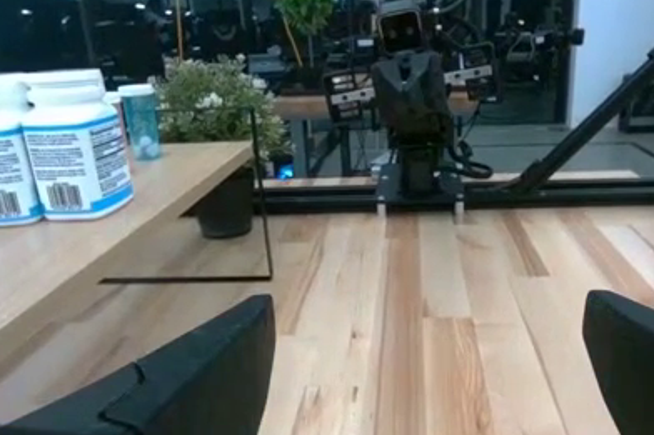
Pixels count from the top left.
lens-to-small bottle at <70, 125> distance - 292 mm
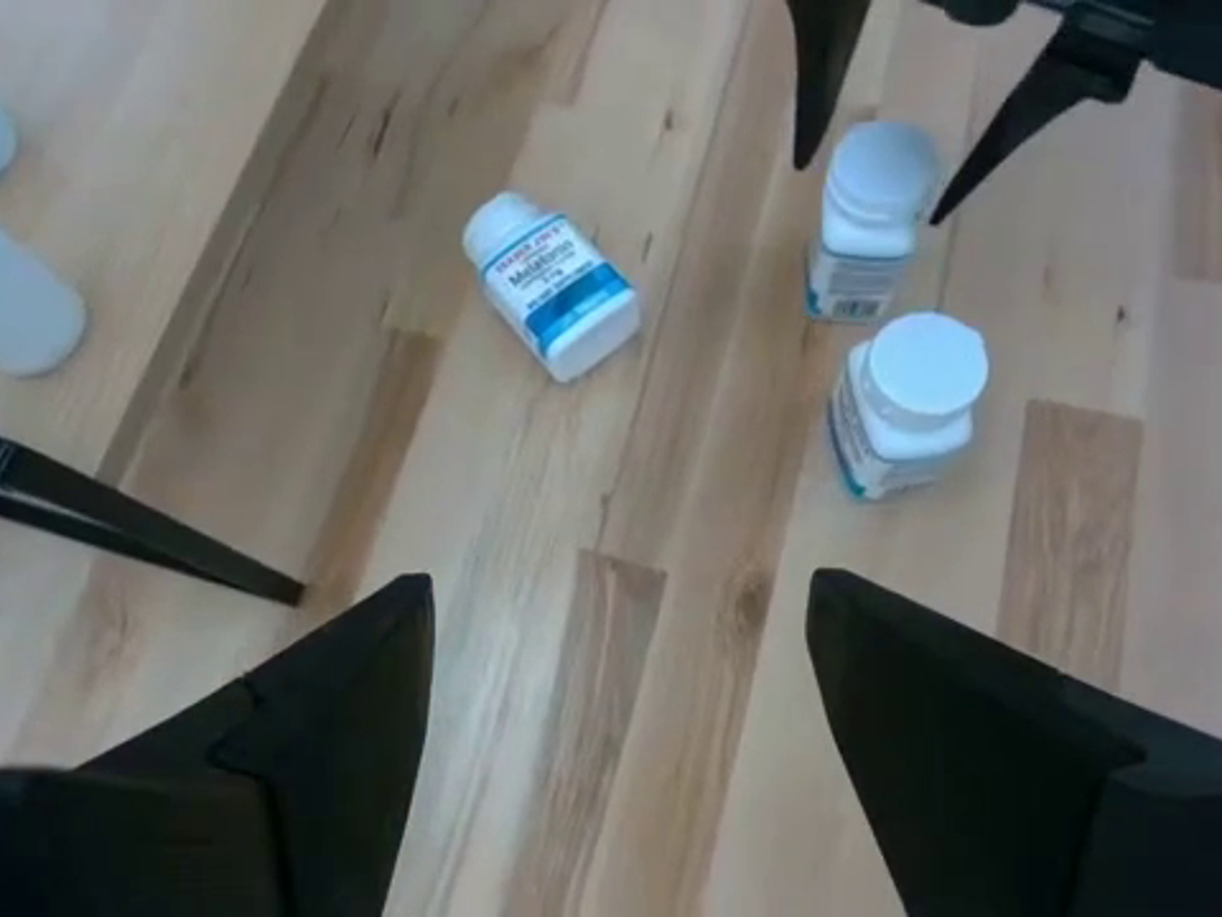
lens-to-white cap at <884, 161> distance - 319 mm
